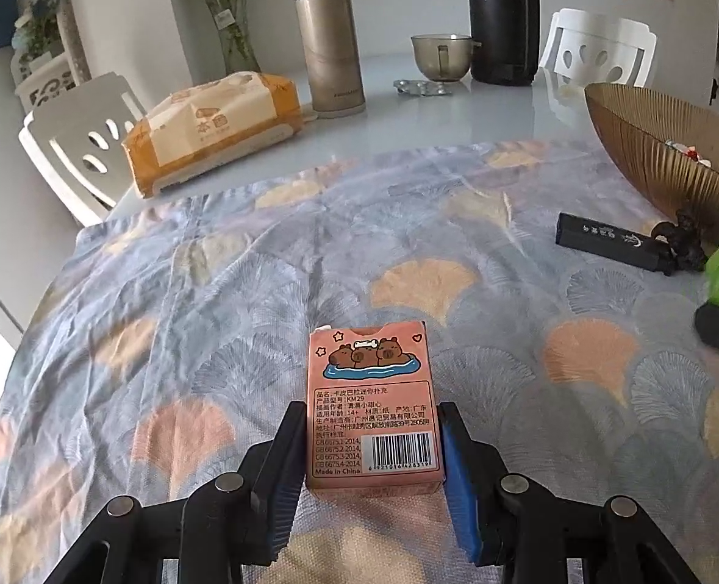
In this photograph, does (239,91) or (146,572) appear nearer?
(146,572)

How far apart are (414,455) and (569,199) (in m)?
0.233

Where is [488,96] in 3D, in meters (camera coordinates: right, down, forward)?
(0.184, -0.288, 0.470)

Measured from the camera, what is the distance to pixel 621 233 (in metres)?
0.189

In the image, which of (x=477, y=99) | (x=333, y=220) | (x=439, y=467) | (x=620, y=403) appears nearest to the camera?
(x=439, y=467)

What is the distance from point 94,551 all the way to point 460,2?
1139mm

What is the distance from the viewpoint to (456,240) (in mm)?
217

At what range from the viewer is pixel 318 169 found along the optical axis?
0.313 meters

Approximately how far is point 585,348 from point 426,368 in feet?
0.298

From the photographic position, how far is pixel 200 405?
0.505 ft

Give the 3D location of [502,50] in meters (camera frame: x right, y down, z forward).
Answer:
(0.224, -0.392, 0.480)

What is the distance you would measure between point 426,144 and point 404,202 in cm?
11.7

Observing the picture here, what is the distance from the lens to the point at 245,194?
0.297 metres

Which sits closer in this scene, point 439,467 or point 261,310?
point 439,467

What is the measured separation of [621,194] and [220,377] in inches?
12.26

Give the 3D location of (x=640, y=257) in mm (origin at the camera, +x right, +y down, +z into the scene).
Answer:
(168, -24, 178)

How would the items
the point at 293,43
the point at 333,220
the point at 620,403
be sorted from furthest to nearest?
1. the point at 293,43
2. the point at 333,220
3. the point at 620,403

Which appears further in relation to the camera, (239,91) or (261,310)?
(239,91)

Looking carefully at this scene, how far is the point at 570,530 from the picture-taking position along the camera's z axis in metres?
0.059

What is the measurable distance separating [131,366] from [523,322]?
20.5 centimetres

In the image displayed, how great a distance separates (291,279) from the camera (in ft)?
0.684

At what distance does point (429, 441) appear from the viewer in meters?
0.099

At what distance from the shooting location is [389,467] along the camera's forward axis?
95 millimetres
